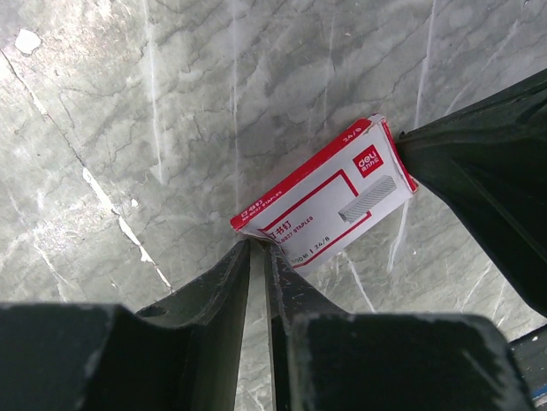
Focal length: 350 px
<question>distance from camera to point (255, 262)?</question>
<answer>Approximately 6.1 in.</answer>
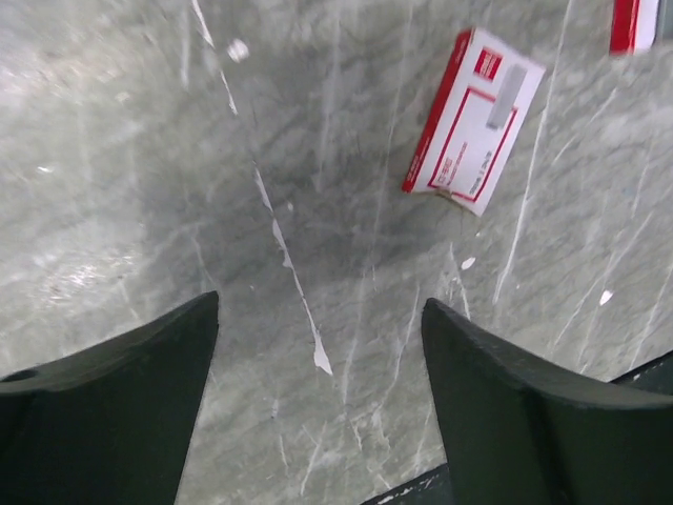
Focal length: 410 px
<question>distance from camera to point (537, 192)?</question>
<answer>Approximately 8.1 in.</answer>
